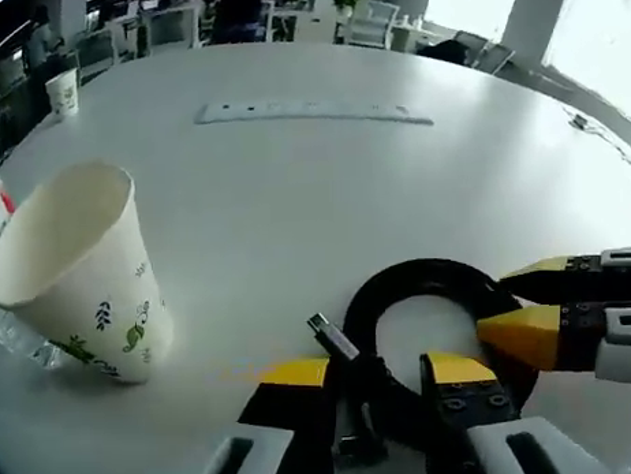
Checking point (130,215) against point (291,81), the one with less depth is point (130,215).
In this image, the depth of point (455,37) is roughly 198 cm.
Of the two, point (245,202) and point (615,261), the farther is point (245,202).
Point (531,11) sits 146 cm from the camera.
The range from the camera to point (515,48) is 181 cm.
